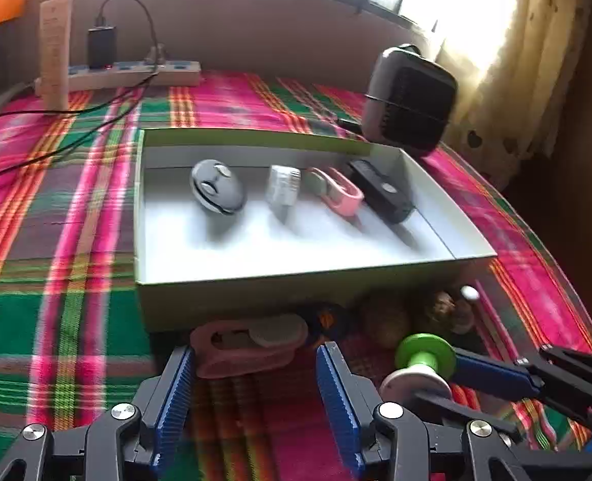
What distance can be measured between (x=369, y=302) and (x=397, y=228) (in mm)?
109

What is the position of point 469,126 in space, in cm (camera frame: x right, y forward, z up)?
(48.2, 73.1, 31.7)

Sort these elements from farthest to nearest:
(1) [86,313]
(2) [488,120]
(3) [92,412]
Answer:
(2) [488,120] > (1) [86,313] > (3) [92,412]

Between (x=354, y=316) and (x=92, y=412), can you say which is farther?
(x=354, y=316)

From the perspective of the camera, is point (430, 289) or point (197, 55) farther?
point (197, 55)

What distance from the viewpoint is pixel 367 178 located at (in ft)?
0.827

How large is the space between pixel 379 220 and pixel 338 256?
0.222 feet

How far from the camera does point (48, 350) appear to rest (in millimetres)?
105

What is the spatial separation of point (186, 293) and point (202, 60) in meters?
0.561

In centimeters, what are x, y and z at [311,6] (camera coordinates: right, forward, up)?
(4.9, 51.5, 48.0)

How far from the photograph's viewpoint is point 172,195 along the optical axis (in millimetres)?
203

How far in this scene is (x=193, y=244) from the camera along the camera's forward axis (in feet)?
0.576

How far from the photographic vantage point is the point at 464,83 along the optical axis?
0.677m

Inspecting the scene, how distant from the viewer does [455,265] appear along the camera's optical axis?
18.5cm

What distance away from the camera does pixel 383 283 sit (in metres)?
0.163

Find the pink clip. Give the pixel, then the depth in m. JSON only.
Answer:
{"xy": [246, 342], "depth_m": 0.121}

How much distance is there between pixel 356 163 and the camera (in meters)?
0.265

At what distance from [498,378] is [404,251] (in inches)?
4.91
